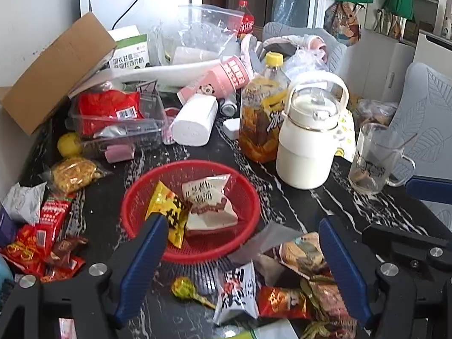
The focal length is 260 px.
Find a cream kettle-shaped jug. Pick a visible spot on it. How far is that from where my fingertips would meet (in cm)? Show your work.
Where the fingertips would meet: pixel (240, 216), depth ≈ 13.1 cm
Cream kettle-shaped jug: pixel (306, 138), depth ≈ 37.8 cm
Ahead = object depth - fingertip depth = 37.8 - 13.1 = 24.7 cm
Right of the fingertips ≈ 9.8 cm
Down from the fingertips ≈ -5.0 cm
Straight-line distance = sqrt(ahead^2 + right^2 + down^2) = sqrt(24.7^2 + 9.8^2 + (-5.0)^2) = 27.0 cm
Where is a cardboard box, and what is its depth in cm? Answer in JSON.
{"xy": [85, 46], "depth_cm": 36.4}
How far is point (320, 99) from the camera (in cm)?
37.5
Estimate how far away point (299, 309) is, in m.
0.24
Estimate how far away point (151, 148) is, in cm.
51.5
